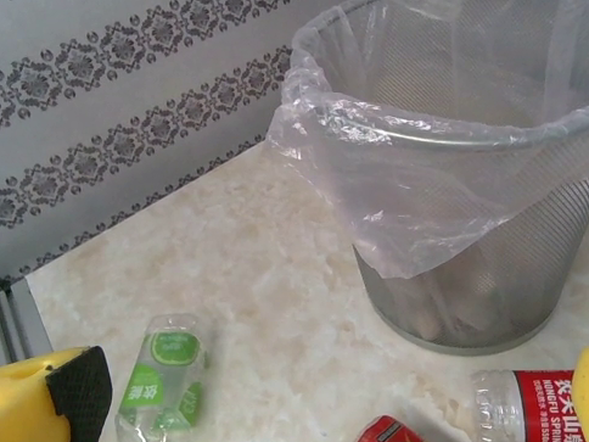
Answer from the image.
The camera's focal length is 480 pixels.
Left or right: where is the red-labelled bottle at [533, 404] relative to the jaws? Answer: right
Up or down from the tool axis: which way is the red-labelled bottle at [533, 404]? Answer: Down.
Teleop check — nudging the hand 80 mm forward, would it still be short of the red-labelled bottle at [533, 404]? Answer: Yes.
